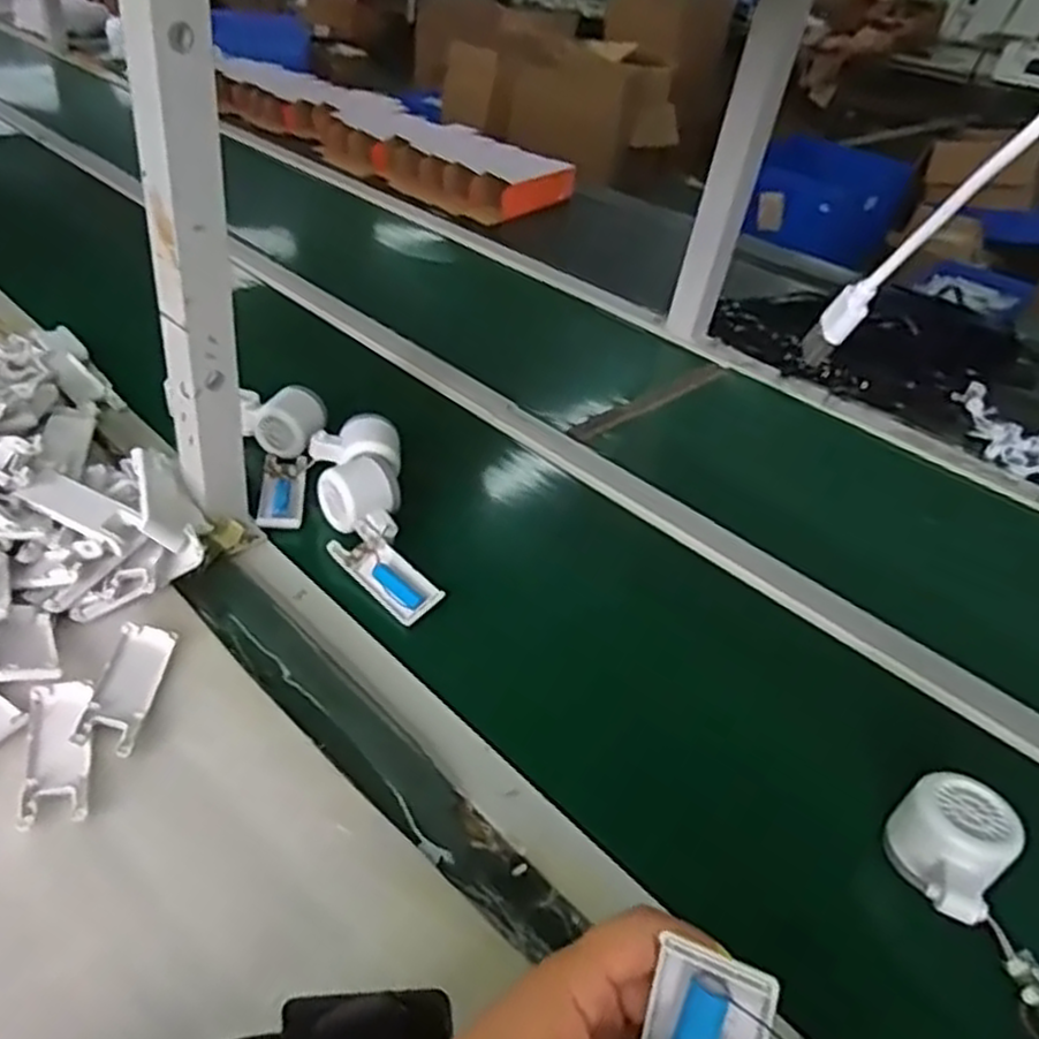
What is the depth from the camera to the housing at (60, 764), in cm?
51.4
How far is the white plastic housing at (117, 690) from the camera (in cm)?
55.2
